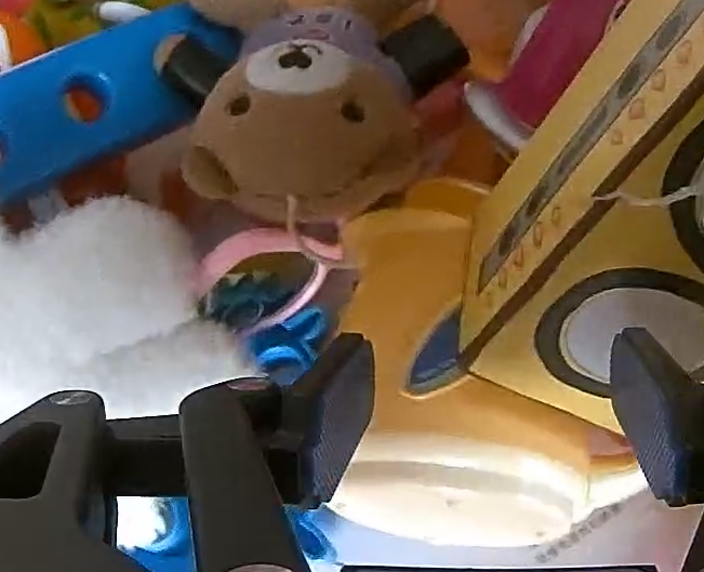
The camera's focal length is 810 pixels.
is pixel [443, 453] behind the blue perforated plastic bar near [65, 115] depth-wise
A) No
B) Yes
Answer:
A
Length of the straight line joining the blue perforated plastic bar near [65, 115] and pixel [188, 258]?
A) 20.4 cm
B) 4.2 cm
C) 12.1 cm
D) 7.1 cm
Answer:
D
What is the depth value of pixel [273, 203]?
A) 21.7 cm
B) 34.1 cm
Answer:
A
